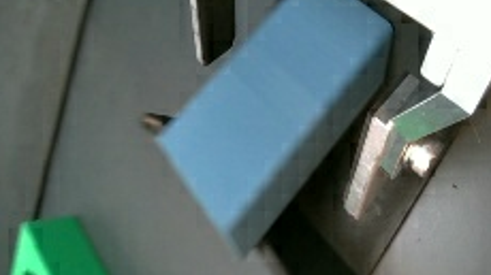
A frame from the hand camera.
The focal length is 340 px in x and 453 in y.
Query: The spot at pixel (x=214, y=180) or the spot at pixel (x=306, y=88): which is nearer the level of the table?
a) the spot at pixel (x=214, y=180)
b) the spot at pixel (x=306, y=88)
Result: b) the spot at pixel (x=306, y=88)
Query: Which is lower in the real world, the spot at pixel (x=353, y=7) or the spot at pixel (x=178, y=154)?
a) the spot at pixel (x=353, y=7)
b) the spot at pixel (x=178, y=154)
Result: a) the spot at pixel (x=353, y=7)
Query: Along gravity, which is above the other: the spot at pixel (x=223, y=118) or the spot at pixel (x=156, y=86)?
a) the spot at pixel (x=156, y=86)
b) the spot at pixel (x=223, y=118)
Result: b) the spot at pixel (x=223, y=118)
